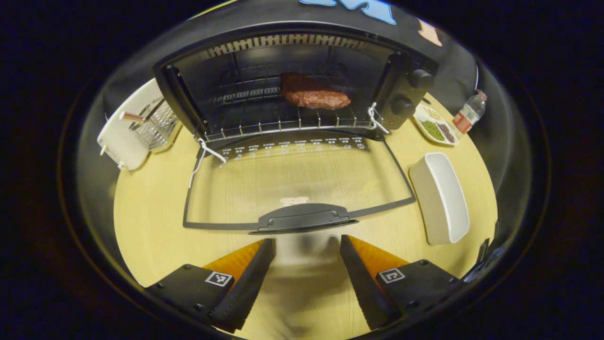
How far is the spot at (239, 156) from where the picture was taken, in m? 0.205 m
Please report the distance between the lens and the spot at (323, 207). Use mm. 167 mm
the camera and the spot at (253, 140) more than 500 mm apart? No
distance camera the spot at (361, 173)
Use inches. 7.7 in
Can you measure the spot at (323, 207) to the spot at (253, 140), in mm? 153 mm
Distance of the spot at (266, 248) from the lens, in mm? 127 mm
